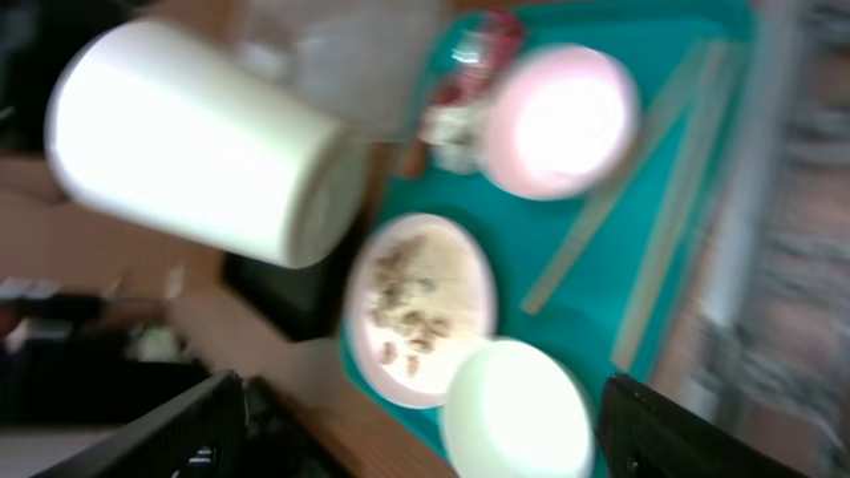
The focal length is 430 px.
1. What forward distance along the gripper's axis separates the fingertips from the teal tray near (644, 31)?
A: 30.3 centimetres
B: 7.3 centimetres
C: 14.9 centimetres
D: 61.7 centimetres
A
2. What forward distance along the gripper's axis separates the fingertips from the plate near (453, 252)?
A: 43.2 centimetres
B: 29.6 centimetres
B
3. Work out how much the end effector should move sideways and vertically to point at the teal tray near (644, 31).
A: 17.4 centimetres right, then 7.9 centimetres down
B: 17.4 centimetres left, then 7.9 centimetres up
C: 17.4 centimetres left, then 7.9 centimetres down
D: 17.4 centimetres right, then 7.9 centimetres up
D
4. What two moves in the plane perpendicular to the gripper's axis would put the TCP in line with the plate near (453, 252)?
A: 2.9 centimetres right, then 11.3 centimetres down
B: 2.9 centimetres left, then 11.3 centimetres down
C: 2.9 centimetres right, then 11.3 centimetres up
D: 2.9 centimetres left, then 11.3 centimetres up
A
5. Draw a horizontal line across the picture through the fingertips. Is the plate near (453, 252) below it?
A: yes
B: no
B
